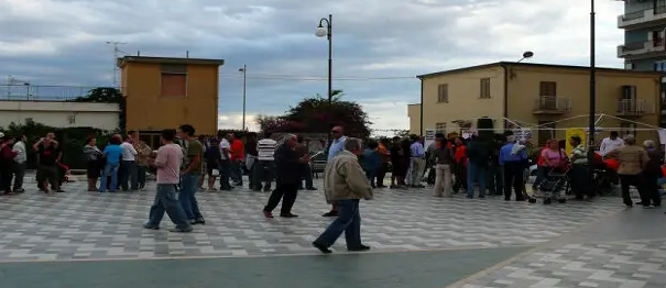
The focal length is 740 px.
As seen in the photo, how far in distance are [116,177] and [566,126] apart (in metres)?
36.4

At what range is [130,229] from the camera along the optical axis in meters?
11.2

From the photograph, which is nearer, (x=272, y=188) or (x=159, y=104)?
(x=272, y=188)

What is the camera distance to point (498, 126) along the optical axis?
46874mm

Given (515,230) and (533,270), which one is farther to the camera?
(515,230)

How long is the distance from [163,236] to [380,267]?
3.67 meters

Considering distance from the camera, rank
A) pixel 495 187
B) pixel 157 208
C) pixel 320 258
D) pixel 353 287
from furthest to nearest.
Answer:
pixel 495 187
pixel 157 208
pixel 320 258
pixel 353 287

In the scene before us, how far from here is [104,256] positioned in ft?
27.9

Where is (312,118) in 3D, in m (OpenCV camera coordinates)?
(-1.39, -1.71, 48.90)

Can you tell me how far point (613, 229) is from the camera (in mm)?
11799

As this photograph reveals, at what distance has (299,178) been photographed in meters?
12.9

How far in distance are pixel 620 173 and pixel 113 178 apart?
12128 mm

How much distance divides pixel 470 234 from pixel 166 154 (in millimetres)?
4639

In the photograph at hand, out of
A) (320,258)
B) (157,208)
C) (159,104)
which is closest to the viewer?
(320,258)

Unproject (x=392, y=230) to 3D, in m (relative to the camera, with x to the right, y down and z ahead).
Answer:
(0.92, 1.34, 11.48)

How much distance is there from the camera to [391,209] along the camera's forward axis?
15.1 m

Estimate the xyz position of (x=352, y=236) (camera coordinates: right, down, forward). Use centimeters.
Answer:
(24, 115, 910)

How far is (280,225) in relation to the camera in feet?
38.7

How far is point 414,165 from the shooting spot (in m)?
22.1

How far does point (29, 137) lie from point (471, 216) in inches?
994

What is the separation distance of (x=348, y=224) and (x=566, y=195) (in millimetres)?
10715

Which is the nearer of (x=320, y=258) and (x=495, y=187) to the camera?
(x=320, y=258)

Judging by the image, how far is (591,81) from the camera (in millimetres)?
24822
